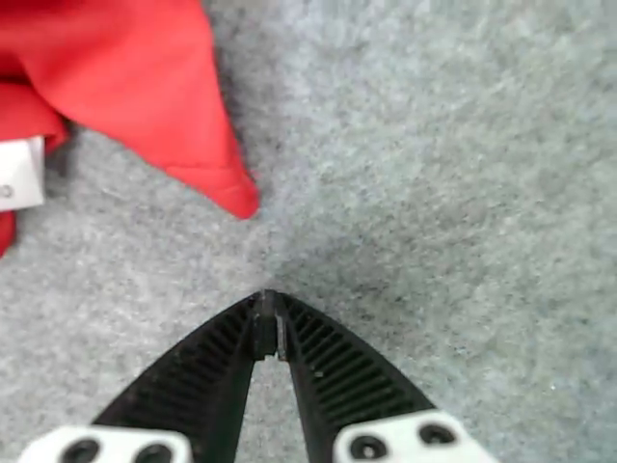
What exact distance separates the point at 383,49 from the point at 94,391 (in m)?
0.115

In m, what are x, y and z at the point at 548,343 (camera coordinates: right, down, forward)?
(0.067, 0.031, 0.119)

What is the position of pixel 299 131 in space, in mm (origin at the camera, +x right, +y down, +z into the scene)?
(0, -21, 96)

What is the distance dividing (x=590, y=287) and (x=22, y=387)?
155 millimetres

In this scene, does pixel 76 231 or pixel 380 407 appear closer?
pixel 380 407

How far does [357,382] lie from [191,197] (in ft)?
0.179

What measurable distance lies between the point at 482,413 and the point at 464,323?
0.108ft

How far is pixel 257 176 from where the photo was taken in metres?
0.100

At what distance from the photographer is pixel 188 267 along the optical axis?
0.109 meters

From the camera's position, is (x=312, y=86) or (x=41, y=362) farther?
(x=41, y=362)

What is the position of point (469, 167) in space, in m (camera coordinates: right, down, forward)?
(0.039, -0.014, 0.100)

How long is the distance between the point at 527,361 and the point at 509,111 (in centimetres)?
7.0

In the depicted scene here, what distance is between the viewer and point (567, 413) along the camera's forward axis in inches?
5.11

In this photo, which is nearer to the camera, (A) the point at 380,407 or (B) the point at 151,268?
(A) the point at 380,407

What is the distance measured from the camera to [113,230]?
0.105m

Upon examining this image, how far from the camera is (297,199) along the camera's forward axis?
0.102 m

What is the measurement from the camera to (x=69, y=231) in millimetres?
105

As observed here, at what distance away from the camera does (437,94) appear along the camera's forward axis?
0.093 metres

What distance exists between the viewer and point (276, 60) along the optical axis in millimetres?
90

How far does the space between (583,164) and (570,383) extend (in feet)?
0.213

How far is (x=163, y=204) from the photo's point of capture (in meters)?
0.103
